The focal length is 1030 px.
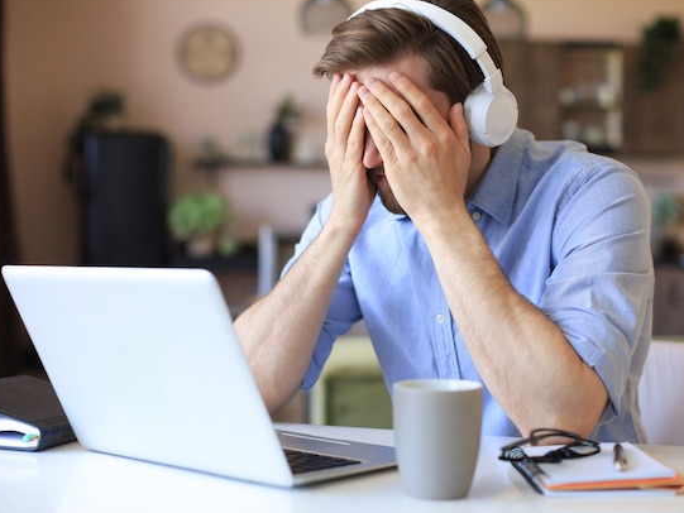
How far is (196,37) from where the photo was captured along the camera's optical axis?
6822 mm

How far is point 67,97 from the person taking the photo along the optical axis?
6.70 metres

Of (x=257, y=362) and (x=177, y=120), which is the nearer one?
(x=257, y=362)

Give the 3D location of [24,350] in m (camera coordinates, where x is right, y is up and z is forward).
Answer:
(-2.01, -0.60, 6.56)

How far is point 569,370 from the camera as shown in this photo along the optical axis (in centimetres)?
119

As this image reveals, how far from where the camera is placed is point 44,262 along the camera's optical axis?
6.64 m

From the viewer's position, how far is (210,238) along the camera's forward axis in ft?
21.9

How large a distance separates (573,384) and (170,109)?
5.93 meters

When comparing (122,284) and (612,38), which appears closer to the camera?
(122,284)

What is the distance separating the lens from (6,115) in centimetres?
641

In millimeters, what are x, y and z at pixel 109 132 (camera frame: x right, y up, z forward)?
(-1431, 766, 6367)

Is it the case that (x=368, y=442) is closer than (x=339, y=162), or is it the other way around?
(x=368, y=442)

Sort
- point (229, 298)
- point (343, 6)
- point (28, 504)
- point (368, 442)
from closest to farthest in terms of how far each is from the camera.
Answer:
point (28, 504) < point (368, 442) < point (343, 6) < point (229, 298)

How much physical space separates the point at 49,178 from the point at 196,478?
19.4 ft

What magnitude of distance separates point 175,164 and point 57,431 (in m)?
5.79

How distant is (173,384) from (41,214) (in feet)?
19.4

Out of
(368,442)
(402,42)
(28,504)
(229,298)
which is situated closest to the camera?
(28,504)

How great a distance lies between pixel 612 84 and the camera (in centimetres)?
706

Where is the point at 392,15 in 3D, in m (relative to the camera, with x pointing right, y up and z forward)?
(0.07, 0.34, 1.45)

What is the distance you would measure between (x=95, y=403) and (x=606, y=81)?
21.2ft

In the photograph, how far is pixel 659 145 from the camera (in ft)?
23.0

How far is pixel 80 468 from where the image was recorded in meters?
1.11

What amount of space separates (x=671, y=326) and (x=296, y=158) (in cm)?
262
